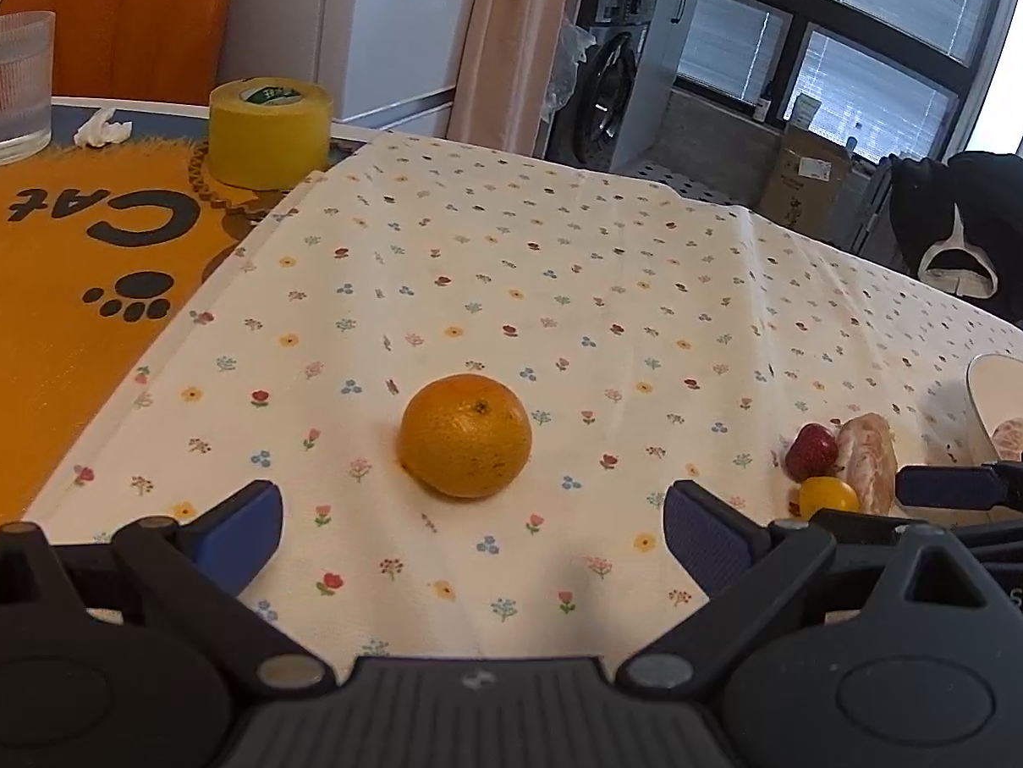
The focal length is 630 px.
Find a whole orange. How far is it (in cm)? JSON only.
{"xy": [464, 435], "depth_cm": 19.4}
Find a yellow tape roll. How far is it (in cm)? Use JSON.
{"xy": [269, 133], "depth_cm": 34.4}
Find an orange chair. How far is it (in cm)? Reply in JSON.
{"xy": [136, 19], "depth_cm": 76.1}
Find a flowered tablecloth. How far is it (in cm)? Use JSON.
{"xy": [568, 281], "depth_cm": 33.6}
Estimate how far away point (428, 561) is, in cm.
17.7
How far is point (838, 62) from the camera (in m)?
2.226
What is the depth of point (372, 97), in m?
0.909
